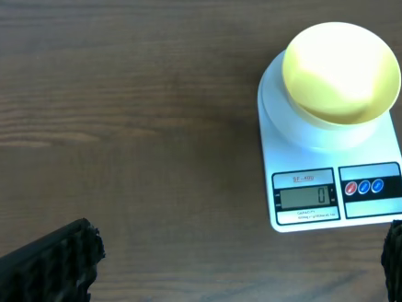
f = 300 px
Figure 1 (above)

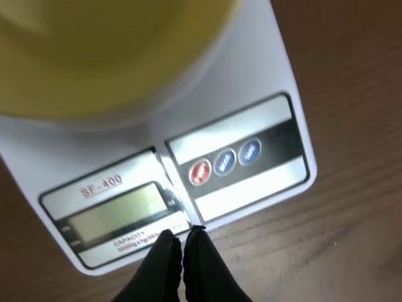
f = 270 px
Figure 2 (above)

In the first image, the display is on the right.
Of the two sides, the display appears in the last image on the left.
